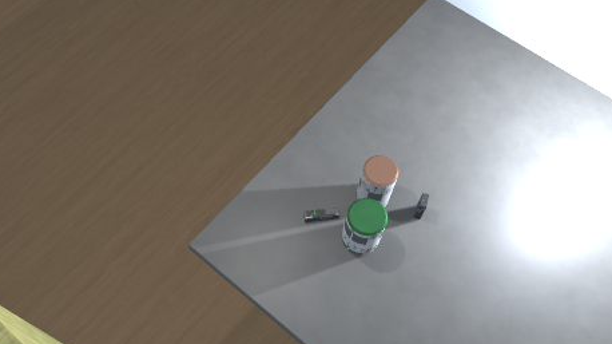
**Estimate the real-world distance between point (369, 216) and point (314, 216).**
about 136 millimeters

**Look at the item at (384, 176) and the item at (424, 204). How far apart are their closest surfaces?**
about 57 millimeters

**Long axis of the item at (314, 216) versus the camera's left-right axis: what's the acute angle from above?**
about 9 degrees

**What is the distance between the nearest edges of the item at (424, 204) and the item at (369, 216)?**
about 80 millimeters

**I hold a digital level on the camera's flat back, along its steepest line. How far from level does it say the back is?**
about 28 degrees

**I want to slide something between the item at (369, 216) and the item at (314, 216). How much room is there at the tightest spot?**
about 21 millimeters

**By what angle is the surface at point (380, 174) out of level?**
about 0 degrees

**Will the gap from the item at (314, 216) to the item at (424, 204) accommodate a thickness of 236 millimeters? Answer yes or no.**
no

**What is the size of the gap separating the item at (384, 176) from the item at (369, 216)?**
about 22 millimeters

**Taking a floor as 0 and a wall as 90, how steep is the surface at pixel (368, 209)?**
about 0 degrees

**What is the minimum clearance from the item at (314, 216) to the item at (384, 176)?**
about 45 millimeters

